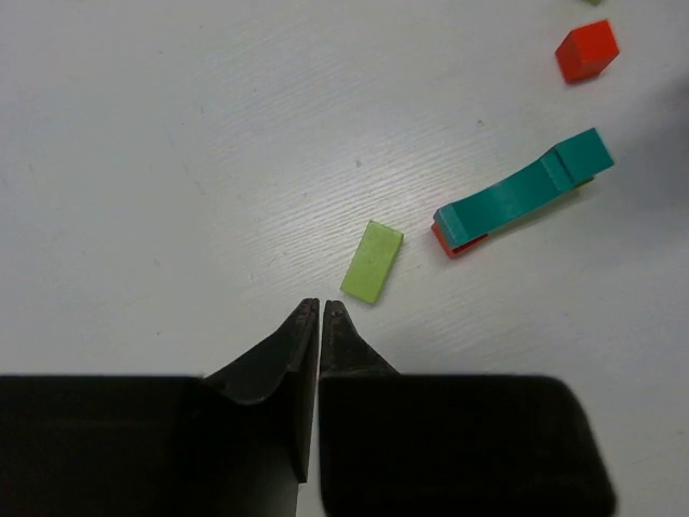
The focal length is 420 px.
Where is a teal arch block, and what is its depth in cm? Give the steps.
Position in the image: (579, 156)
Edges: (443, 233), (605, 145)
Apparent size = sqrt((605 - 443)^2 + (233 - 145)^2) = 184 px
Actual size ≈ 10.4 cm
Distance = focal length * actual size / apparent size = 420 * 10.4 / 184 = 23.7 cm
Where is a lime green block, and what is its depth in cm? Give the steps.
Position in the image: (381, 241)
Edges: (357, 296), (387, 228)
Apparent size = sqrt((387 - 357)^2 + (296 - 228)^2) = 74 px
Actual size ≈ 4.9 cm
Distance = focal length * actual size / apparent size = 420 * 4.9 / 74 = 27.8 cm
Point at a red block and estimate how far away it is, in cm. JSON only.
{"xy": [589, 49], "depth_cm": 26.7}
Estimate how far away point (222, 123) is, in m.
0.32
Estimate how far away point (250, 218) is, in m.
0.31
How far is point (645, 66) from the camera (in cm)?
28.7
